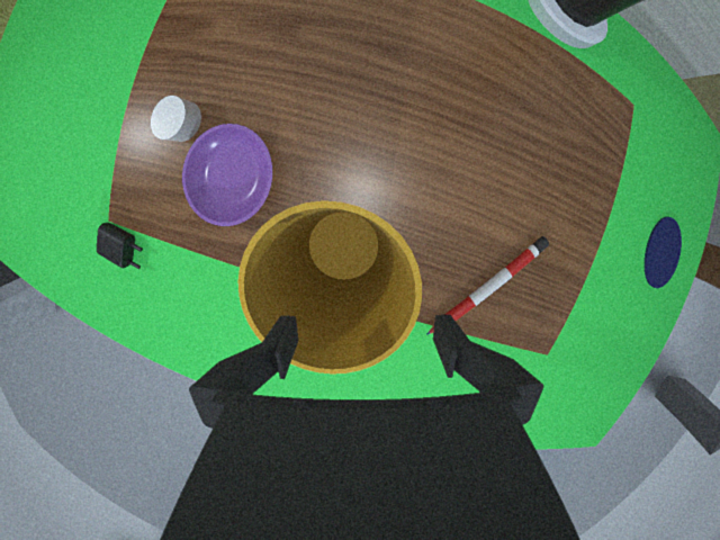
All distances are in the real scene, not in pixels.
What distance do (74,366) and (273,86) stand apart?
7.772 feet

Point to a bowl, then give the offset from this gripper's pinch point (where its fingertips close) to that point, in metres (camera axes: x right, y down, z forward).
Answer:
(227,174), offset (-0.110, -0.104, 0.085)

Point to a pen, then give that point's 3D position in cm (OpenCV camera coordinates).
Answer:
[497,279], at (11.7, 0.8, 23.2)

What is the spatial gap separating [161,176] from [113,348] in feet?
5.43

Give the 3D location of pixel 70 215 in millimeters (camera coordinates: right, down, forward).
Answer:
(-347, -65, 229)

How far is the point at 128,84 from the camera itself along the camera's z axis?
0.622 feet

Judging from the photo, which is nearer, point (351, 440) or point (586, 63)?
point (351, 440)

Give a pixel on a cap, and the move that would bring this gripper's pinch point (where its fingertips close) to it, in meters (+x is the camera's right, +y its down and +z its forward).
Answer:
(176, 119), offset (-0.147, -0.145, 0.049)

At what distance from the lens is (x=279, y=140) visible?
0.694 feet

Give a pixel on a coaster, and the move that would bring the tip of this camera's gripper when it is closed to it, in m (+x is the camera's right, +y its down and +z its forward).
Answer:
[663, 252], offset (0.367, -0.048, 0.093)

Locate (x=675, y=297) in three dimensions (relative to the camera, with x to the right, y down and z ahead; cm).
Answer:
(44.7, 3.9, 24.6)

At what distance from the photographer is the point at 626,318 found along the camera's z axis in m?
0.26

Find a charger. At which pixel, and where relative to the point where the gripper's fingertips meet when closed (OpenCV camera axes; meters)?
[116, 245], offset (-0.237, -0.050, 0.086)

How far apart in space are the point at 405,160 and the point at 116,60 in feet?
1.06

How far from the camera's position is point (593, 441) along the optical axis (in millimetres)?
324

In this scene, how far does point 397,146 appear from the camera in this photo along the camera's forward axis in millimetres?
212

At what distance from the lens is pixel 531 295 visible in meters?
0.25

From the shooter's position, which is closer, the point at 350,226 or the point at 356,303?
the point at 356,303

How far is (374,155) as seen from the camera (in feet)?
0.70

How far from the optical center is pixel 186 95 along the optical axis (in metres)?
0.20

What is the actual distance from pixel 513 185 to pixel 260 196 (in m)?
0.20

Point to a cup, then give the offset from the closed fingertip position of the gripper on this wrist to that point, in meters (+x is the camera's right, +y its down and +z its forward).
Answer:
(332, 285), offset (-0.024, -0.015, 0.097)
